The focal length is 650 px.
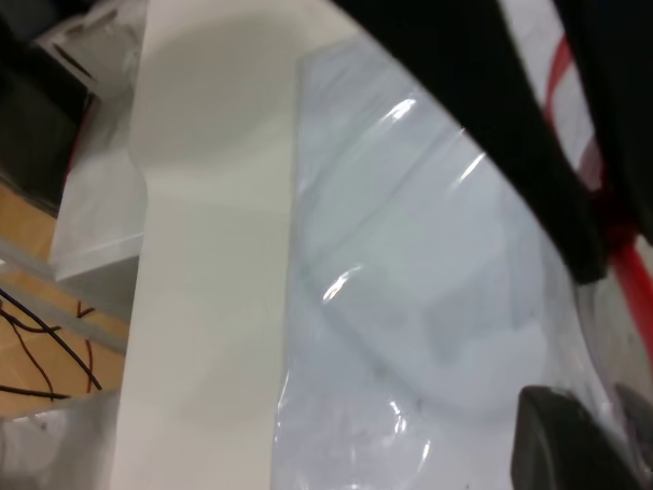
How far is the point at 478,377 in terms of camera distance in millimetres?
255

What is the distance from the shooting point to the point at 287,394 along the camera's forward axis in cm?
29.4

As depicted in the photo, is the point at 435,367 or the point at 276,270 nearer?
the point at 435,367

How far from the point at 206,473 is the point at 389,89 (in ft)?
0.691

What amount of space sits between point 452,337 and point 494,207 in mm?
60

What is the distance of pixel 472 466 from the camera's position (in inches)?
9.15

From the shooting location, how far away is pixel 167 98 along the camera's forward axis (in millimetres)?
455

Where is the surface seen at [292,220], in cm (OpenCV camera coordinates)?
(-1.8, -1.3, 34.2)

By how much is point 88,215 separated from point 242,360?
63.7 centimetres

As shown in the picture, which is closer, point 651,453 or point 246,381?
point 651,453

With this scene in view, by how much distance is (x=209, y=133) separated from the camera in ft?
1.357

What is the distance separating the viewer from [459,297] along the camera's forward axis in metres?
0.274

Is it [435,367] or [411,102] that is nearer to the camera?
[435,367]

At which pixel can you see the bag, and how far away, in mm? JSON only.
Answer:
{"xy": [431, 292], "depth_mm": 282}

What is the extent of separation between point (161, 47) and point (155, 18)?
0.039m

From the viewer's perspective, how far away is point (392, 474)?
0.254 meters

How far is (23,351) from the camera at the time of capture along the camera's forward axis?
5.593 ft

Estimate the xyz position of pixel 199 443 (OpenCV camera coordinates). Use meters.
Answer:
(-0.059, 0.093, 0.306)
